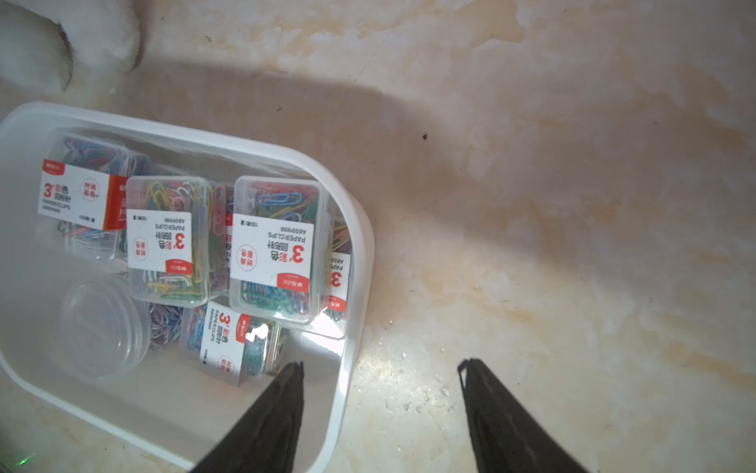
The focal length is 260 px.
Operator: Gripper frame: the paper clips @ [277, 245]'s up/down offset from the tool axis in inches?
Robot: up: 0.8
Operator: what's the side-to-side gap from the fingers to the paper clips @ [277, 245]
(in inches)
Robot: left: 2.1
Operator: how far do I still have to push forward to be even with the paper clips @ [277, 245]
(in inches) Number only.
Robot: 2.2
